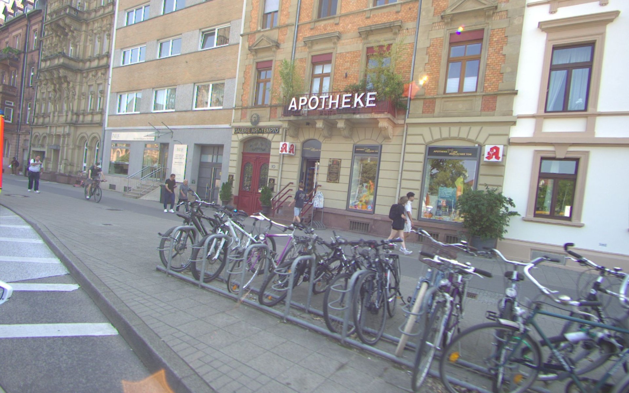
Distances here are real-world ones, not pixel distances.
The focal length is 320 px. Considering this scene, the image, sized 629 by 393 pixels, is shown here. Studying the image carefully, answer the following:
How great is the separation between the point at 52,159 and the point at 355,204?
2856cm

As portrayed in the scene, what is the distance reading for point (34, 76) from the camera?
31.6m

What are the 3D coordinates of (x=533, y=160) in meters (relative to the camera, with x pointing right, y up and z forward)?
(7.06, 1.40, 10.50)

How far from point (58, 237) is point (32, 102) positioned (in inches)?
1411

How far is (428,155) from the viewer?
12.0 meters

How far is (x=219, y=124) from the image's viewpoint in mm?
18090

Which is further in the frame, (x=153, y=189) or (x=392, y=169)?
(x=153, y=189)

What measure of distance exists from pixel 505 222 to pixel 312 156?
26.9ft

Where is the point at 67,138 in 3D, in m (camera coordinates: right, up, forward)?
(-20.42, 5.32, 26.60)

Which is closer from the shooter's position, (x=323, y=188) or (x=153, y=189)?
(x=323, y=188)

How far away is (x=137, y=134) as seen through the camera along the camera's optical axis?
2214cm

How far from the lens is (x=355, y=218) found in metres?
13.6

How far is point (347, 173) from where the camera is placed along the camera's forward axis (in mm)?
13836

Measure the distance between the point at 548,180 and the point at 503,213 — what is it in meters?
2.36

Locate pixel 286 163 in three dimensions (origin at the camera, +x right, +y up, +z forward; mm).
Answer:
(-1390, 1941, 15500)

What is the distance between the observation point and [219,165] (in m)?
18.7

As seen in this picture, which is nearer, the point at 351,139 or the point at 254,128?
the point at 351,139

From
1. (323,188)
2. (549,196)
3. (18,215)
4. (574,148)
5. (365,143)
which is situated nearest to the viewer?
(18,215)

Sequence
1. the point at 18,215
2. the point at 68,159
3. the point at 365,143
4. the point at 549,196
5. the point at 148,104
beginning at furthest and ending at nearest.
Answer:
the point at 68,159
the point at 148,104
the point at 365,143
the point at 549,196
the point at 18,215

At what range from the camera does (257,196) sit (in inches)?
656

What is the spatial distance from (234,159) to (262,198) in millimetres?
3173

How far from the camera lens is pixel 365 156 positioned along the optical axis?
1346 cm

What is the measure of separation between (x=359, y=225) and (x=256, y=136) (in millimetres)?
7062
